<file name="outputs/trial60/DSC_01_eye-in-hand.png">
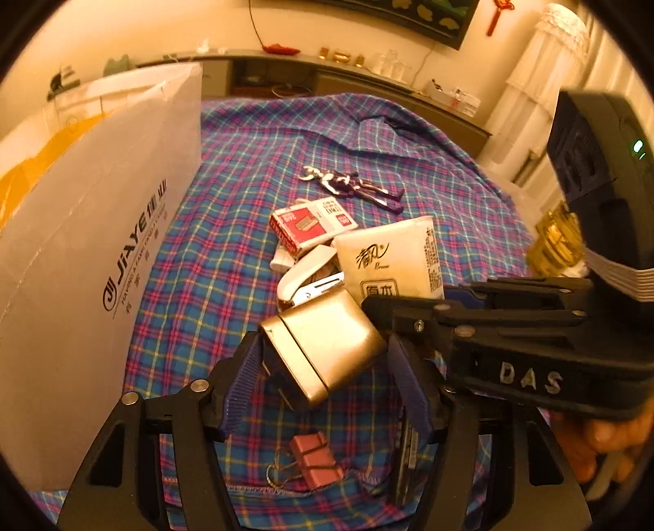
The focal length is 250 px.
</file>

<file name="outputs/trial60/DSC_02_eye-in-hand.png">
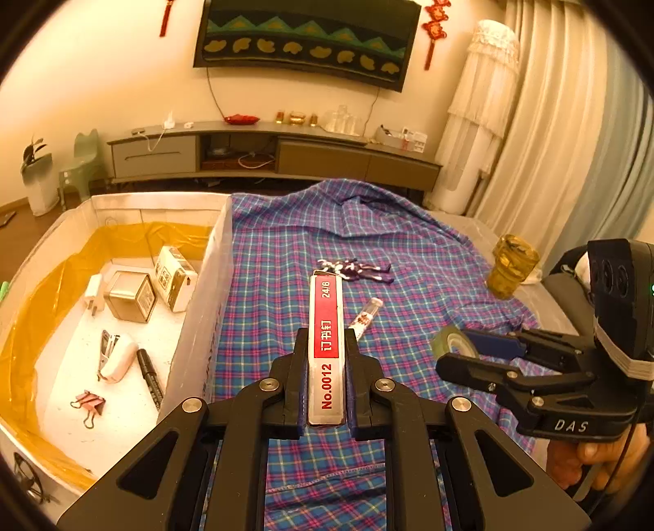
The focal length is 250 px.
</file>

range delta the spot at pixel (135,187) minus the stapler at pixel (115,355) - 118.0 cm
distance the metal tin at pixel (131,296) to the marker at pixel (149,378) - 9.3 cm
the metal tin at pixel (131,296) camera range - 22.0 cm
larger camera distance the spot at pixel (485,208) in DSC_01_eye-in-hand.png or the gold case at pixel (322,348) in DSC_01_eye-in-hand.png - the spot at pixel (485,208) in DSC_01_eye-in-hand.png
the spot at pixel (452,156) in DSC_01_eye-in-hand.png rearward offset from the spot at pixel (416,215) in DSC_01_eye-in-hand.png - 12.0 cm
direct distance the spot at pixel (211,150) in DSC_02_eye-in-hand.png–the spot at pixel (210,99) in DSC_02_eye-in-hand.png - 38.6 cm
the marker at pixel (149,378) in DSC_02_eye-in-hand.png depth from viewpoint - 19.1 cm
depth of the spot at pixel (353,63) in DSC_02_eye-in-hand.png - 124.0 cm
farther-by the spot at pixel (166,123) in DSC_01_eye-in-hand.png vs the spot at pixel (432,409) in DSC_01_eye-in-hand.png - 7.8 cm
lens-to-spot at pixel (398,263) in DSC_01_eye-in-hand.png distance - 12.0 cm
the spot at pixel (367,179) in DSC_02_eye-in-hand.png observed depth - 158.7 cm
